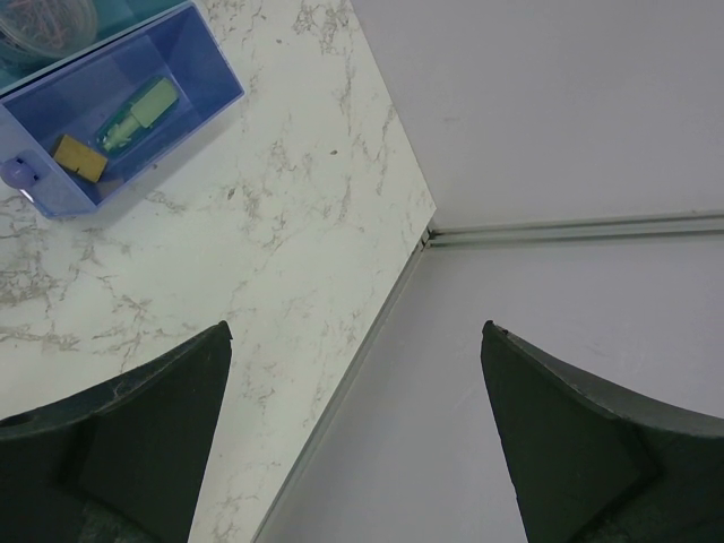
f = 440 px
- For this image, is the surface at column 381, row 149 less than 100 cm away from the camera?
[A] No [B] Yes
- [B] Yes
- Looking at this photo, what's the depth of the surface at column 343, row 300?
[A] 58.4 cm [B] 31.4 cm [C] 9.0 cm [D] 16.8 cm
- [A] 58.4 cm
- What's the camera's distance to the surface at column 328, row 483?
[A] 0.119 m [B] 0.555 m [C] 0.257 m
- [B] 0.555 m
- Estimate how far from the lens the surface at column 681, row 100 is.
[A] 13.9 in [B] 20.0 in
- [B] 20.0 in
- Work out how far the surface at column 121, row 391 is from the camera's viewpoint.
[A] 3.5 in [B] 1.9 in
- [A] 3.5 in
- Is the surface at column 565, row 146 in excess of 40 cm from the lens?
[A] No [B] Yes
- [B] Yes
